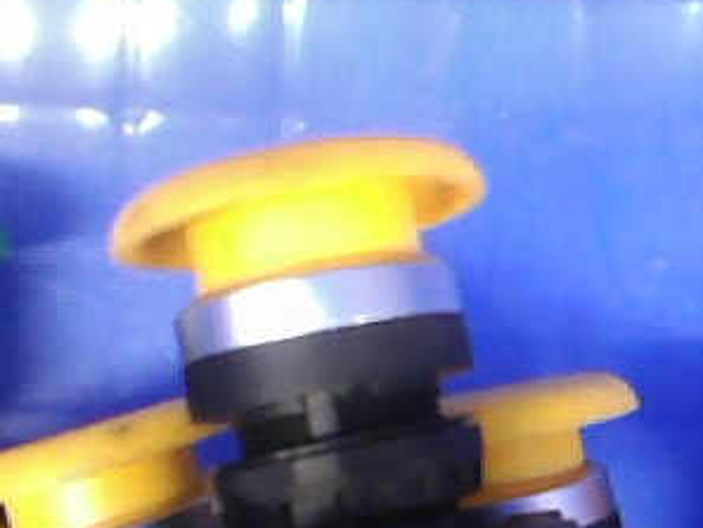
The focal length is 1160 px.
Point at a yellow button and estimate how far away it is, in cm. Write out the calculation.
Position in the image: (344, 202)
Edges: (111, 242), (484, 179)
Span in pixels = √((484 − 111)² + (242 − 179)²) = 378 px
Real span ≈ 4.0 cm
Depth = focal length × real span ÷ span in pixels = 1160 × 4.0 ÷ 378 = 12.3 cm
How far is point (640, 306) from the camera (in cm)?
16.8
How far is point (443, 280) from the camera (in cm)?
11.6
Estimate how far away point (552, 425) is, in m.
0.134
